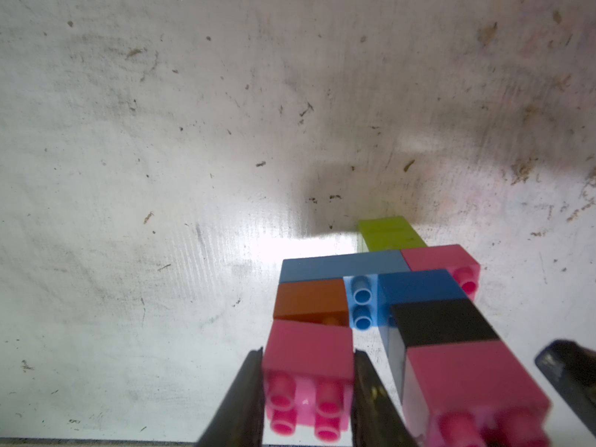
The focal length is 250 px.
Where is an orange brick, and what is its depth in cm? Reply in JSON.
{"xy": [310, 301], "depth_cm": 11.0}
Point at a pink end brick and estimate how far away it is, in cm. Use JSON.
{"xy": [307, 364], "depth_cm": 8.5}
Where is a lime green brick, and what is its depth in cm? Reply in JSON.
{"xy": [389, 233], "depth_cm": 15.6}
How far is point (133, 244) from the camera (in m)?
0.176
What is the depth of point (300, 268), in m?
0.130
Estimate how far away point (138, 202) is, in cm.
16.4
